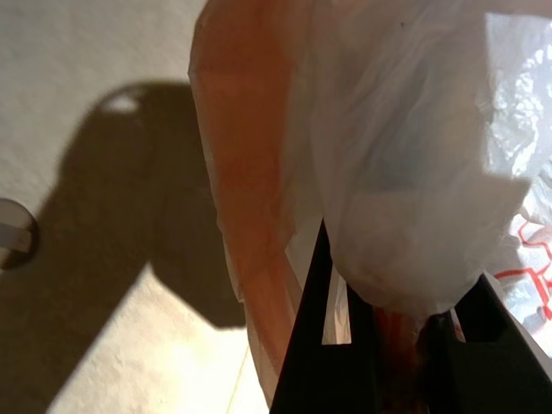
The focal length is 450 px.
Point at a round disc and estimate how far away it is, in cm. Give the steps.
Position in the image: (0, 233)
Edges: (1, 197), (1, 270)
Apparent span = 270 - 197 = 73 px
True span ~ 6.2 cm
Depth = focal length * true span / apparent span = 450 * 6.2 / 73 = 38.2 cm
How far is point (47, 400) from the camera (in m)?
0.393
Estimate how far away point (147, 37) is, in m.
0.345
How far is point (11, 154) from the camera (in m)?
0.366
